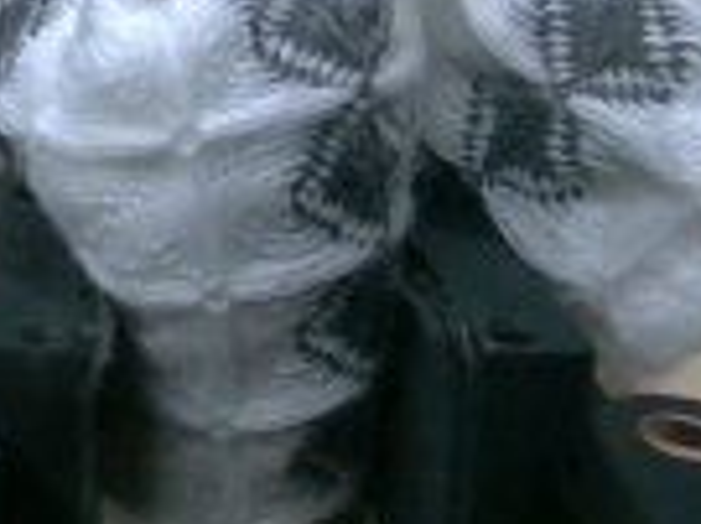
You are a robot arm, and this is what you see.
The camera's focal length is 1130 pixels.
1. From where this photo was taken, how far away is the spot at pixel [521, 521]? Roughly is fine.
8 cm
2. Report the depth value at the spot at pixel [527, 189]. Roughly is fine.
9 cm
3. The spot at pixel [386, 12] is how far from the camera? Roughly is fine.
8 cm
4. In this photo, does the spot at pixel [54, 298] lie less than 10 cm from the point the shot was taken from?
yes
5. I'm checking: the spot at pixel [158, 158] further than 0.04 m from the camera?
yes
